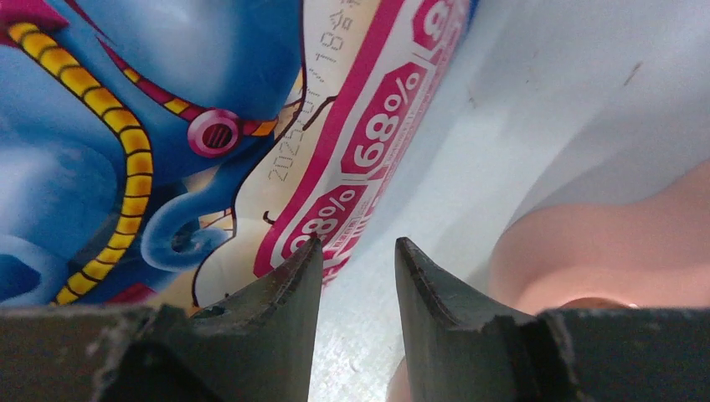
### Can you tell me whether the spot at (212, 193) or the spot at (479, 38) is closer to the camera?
The spot at (212, 193) is closest.

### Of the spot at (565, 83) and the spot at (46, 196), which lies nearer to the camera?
The spot at (46, 196), it seems.

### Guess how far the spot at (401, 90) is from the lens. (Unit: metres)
The spot at (401, 90) sits about 0.12 m away.

